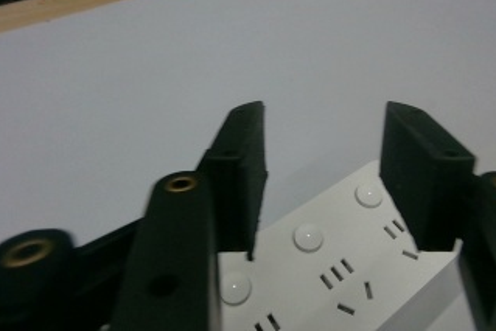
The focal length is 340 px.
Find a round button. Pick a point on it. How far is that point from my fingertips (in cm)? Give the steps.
Where the fingertips would meet: at (330, 164), depth ~ 11.2 cm
Round button: at (308, 233), depth ~ 16.9 cm
Ahead = object depth - fingertip depth = 16.9 - 11.2 = 5.7 cm
Right of the fingertips ~ -0.6 cm
Down from the fingertips ~ 3.8 cm
Distance = sqrt(ahead**2 + right**2 + down**2) = sqrt(5.7**2 + (-0.6)**2 + 3.8**2) = 6.9 cm
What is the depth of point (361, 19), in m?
0.363
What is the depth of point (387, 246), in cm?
16.7
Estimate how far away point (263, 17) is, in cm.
36.0
